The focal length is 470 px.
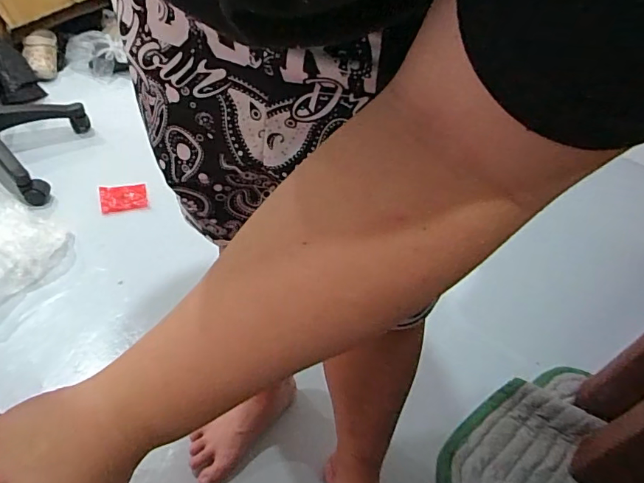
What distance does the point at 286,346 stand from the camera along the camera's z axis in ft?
0.663

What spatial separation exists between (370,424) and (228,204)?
1.217 feet

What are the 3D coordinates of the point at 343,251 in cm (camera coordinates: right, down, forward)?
(0.8, 0.4, 18.5)

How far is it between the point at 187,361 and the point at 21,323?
823 millimetres

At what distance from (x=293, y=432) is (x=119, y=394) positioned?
0.601 m

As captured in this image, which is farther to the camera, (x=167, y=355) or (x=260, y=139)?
(x=260, y=139)

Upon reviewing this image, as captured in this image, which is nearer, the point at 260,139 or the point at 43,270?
the point at 260,139

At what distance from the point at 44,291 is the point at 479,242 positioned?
0.922m

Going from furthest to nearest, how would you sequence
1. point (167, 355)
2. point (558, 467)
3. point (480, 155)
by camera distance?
1. point (558, 467)
2. point (167, 355)
3. point (480, 155)

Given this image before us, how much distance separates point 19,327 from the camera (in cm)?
83.7

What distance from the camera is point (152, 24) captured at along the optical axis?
0.338 metres

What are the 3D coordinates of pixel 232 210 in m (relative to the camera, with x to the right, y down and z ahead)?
(-0.091, -0.031, 0.465)

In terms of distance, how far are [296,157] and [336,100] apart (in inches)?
2.15

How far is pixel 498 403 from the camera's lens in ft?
2.782

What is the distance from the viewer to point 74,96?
1383 millimetres

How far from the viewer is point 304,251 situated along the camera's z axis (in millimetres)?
189

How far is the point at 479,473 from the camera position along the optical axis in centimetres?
76.4

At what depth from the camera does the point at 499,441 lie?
807 mm

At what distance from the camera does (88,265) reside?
3.041 ft

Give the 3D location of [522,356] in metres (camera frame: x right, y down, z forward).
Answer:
(0.376, 0.218, 0.934)

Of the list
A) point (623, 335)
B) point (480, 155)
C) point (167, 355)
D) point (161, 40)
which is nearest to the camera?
point (480, 155)

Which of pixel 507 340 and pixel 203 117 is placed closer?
pixel 203 117

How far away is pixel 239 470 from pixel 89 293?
0.446 metres
